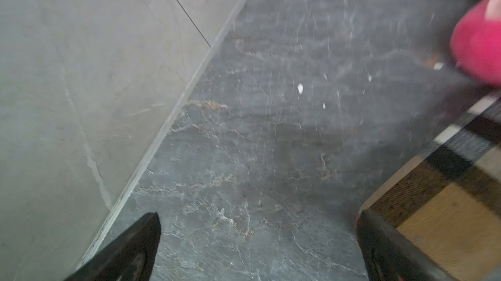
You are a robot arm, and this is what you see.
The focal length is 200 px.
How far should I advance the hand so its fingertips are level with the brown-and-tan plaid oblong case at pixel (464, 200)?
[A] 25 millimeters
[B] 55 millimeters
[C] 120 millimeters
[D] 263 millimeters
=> A
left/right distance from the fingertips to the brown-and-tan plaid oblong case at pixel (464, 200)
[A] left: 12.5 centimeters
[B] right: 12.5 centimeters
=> B
